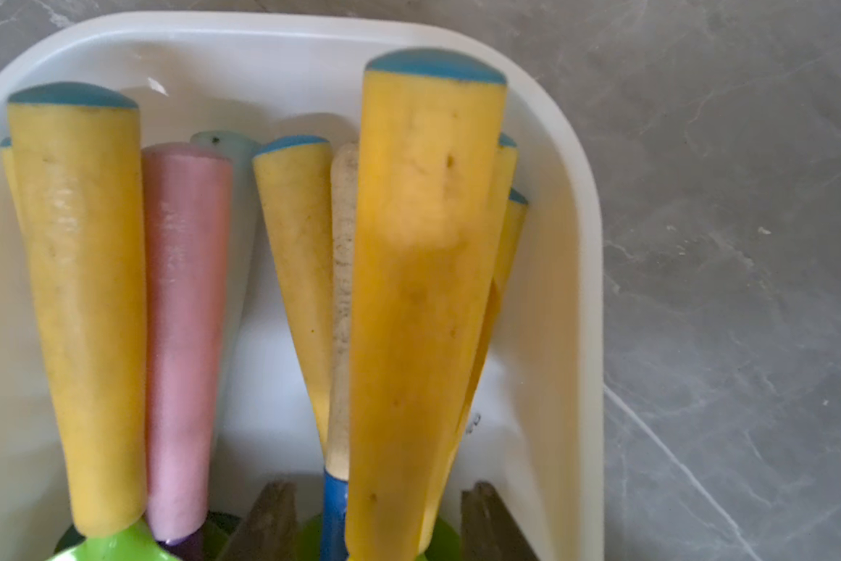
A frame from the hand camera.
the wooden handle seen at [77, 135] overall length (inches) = 4.2
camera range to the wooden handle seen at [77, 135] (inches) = 4.1
